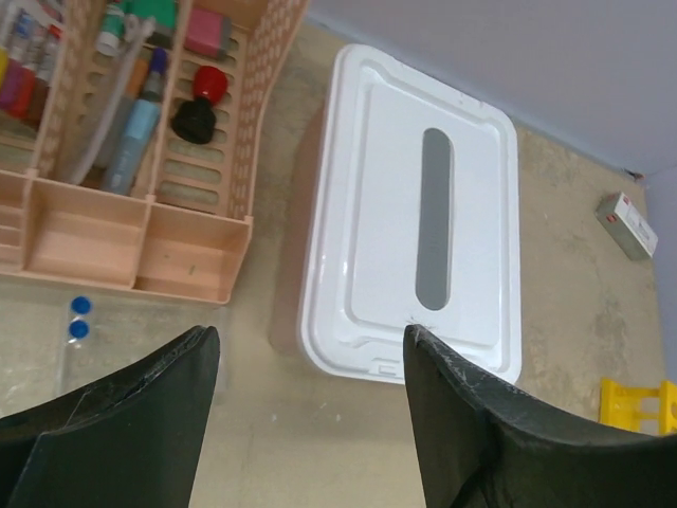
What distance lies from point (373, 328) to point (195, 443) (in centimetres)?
22.7

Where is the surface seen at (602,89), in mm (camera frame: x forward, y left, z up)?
(684, -397, 248)

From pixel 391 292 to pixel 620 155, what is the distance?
70.9 cm

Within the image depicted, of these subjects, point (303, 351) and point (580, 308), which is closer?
point (303, 351)

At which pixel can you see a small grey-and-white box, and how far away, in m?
[626, 224], 0.759 m

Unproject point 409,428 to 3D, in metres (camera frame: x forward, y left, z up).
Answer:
(0.513, -0.081, -0.197)

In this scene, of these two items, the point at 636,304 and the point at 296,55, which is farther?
the point at 636,304

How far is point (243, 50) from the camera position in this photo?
51.8 cm

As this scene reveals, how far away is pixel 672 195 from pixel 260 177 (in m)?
0.793

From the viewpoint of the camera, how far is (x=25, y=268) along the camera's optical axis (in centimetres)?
34.8

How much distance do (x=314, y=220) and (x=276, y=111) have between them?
9.36 inches

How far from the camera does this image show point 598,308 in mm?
723

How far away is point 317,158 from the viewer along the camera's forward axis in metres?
0.373

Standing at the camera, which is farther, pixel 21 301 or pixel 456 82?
pixel 456 82

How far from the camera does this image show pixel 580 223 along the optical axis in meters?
0.754

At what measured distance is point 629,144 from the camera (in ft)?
2.640

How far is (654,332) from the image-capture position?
0.782 metres

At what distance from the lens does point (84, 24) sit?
41.5 cm
